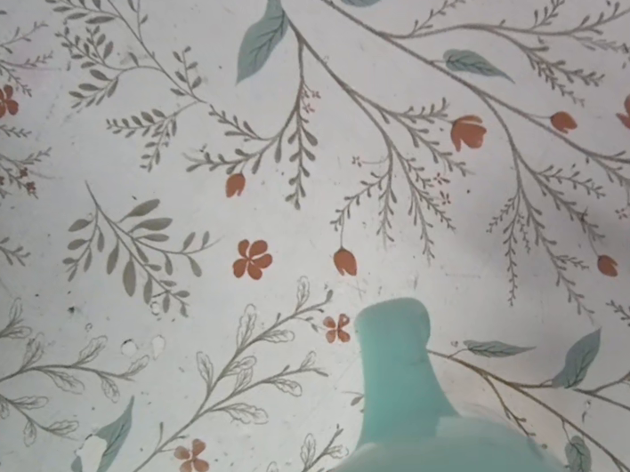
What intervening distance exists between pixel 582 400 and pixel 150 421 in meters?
0.177

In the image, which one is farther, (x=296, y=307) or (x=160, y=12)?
(x=160, y=12)

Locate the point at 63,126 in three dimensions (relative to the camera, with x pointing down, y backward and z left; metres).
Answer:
(-0.042, -0.293, 0.103)

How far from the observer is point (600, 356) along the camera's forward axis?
0.739 ft

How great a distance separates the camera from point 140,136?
28.6 cm

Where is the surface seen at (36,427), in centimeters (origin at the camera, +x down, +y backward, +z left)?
(7.5, -26.7, 11.0)

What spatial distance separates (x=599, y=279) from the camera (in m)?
0.232

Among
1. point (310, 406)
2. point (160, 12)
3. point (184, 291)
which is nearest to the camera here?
point (310, 406)

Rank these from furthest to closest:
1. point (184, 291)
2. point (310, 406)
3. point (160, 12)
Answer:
point (160, 12) > point (184, 291) > point (310, 406)

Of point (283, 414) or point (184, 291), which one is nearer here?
point (283, 414)

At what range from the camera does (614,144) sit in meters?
0.243

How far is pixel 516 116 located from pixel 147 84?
16.2cm

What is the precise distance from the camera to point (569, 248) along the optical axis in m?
0.237

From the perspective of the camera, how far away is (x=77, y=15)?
30.4cm

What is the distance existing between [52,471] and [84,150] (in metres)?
0.126

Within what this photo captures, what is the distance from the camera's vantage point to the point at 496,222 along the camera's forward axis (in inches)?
9.69

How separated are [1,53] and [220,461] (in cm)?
19.3

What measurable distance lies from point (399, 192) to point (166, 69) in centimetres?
11.5

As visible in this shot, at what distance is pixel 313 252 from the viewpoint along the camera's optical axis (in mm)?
260

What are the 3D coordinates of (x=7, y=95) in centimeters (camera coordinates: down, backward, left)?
(-5.4, -30.2, 12.8)

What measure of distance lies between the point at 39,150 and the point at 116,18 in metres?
0.064

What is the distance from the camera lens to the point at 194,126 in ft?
0.926

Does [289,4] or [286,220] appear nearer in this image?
[286,220]
